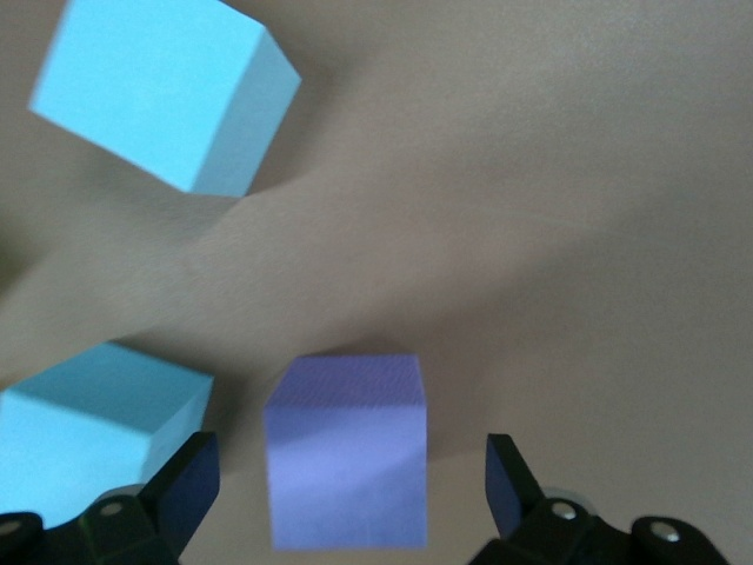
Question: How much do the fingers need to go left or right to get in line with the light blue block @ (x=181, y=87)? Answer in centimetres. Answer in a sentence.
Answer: The side offset from the fingertips to the light blue block @ (x=181, y=87) works out to 5.5 centimeters left.

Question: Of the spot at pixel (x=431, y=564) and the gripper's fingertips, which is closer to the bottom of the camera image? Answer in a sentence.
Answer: The spot at pixel (x=431, y=564) is nearer the bottom of the camera image than the gripper's fingertips.

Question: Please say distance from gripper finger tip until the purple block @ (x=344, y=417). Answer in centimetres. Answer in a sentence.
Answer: The separation between the fingertips and the purple block @ (x=344, y=417) measures 1.5 centimeters.

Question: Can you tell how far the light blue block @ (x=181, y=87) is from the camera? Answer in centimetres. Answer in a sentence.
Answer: The image puts the light blue block @ (x=181, y=87) at a depth of 14.9 centimeters.

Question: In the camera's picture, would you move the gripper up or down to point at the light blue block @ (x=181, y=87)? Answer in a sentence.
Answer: To face the light blue block @ (x=181, y=87) head-on, the arm should shift in its camera frame up.

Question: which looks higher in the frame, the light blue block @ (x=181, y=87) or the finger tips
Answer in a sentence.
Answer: In the frame, the light blue block @ (x=181, y=87) appears higher than the finger tips.

